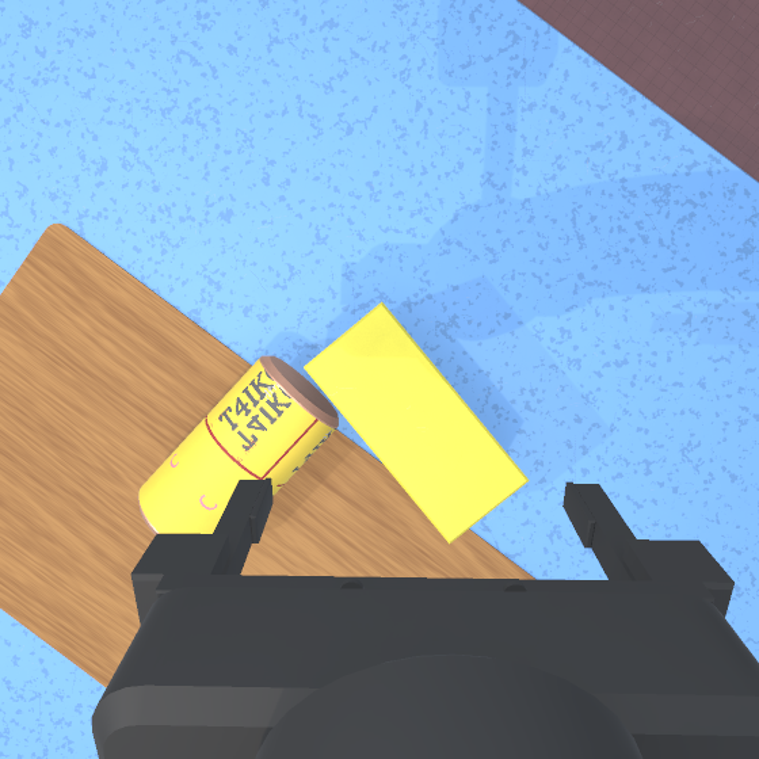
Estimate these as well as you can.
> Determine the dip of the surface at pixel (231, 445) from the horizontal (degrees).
10
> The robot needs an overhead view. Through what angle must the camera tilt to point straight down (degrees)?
3
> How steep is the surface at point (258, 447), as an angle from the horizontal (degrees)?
13
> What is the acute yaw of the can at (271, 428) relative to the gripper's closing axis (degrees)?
47
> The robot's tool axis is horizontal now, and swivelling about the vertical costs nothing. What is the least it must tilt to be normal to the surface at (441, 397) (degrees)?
90
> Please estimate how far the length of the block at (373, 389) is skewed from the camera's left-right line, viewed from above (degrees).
50
